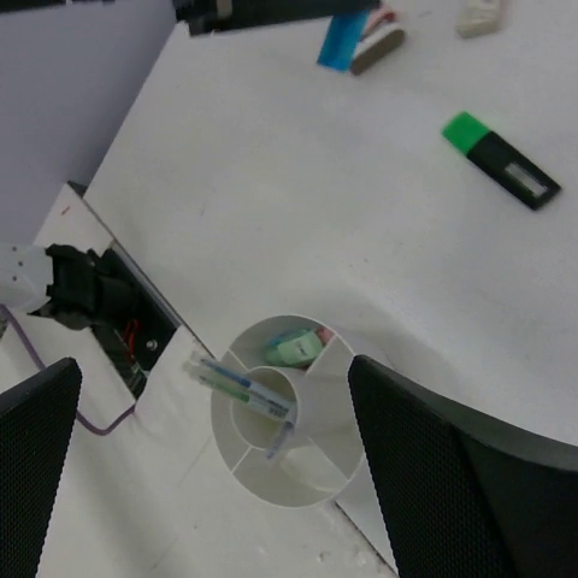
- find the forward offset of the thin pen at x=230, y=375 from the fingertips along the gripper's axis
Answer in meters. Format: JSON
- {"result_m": 0.098}
